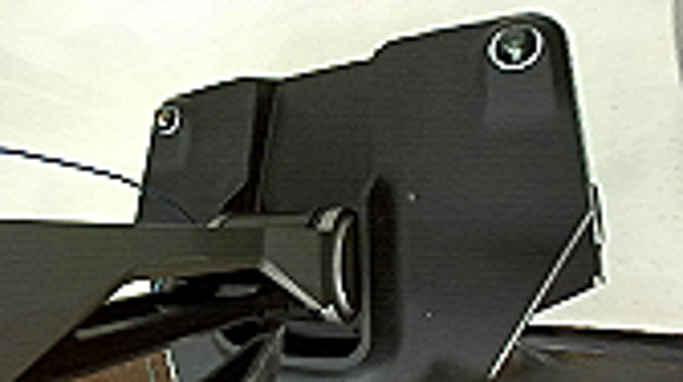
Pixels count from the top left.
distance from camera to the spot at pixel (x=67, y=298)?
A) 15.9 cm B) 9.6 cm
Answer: A)
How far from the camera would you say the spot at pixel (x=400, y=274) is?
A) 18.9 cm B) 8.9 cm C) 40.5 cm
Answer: C)
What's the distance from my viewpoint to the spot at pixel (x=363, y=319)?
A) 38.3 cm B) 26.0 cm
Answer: A)
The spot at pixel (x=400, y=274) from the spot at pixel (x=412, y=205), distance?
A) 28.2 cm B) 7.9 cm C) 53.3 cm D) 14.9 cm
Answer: B)
